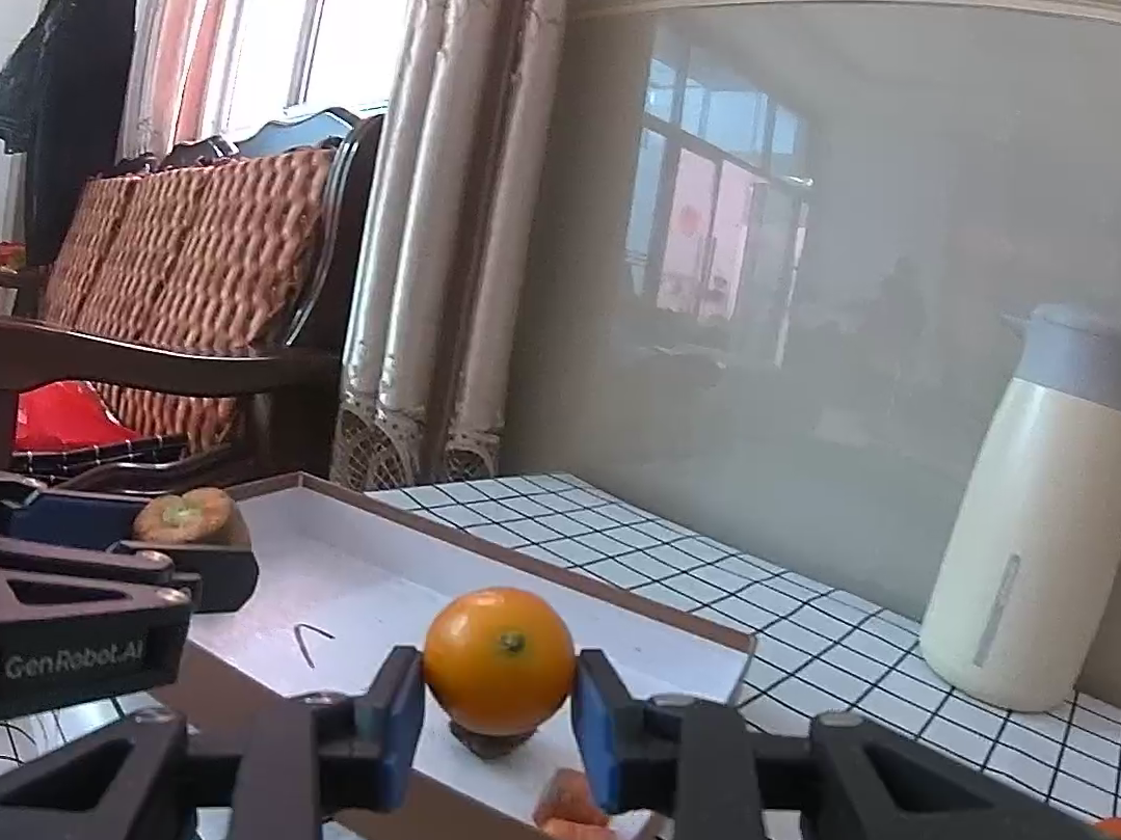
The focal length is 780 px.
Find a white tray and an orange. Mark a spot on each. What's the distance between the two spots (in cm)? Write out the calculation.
White tray: at (352, 567), depth ≈ 50.9 cm
Orange: at (497, 651), depth ≈ 13.4 cm
Offset across the image ≈ 10.0 cm
Depth offset = 50.9 − 13.4 = 37.5 cm
Distance = √(offset across the image² + depth offset²) = √(10.0² + 37.5²) = 38.8 cm
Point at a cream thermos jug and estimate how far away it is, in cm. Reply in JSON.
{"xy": [1028, 572], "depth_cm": 41.6}
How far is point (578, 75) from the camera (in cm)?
82.1
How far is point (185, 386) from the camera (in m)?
0.815
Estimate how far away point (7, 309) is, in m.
2.072
